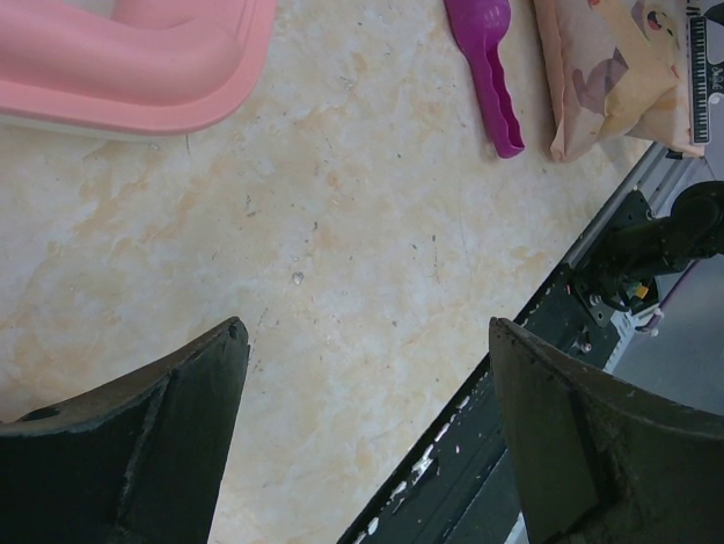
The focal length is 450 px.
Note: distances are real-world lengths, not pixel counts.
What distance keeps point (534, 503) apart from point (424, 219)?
1.012 ft

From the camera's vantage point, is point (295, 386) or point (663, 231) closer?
point (295, 386)

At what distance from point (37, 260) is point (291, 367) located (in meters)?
0.166

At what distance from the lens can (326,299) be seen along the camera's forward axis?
13.43 inches

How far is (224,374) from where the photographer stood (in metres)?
0.125

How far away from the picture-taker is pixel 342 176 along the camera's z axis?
0.363m

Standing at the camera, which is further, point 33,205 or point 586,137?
point 586,137

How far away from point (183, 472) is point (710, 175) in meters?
0.849

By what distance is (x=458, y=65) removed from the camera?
0.447 m

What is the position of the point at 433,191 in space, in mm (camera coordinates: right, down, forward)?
(65, -72, 408)

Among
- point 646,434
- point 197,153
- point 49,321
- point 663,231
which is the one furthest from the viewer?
point 663,231

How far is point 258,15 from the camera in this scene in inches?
9.89

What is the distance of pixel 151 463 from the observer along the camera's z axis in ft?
0.276

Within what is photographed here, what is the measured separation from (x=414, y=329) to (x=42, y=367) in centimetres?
25.5

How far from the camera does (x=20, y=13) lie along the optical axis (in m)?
0.173

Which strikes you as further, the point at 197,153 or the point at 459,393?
the point at 459,393

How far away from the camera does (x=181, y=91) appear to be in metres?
0.218

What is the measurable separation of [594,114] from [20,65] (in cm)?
48.7

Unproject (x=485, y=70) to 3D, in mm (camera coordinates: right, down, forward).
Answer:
(121, -197, 438)

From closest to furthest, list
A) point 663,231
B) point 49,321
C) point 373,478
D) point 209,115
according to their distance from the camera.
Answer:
point 209,115, point 49,321, point 373,478, point 663,231

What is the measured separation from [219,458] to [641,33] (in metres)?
0.558

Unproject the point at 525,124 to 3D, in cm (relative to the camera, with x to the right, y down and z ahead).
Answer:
(17.7, -15.9, 48.6)

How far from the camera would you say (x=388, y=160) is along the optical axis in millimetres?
388
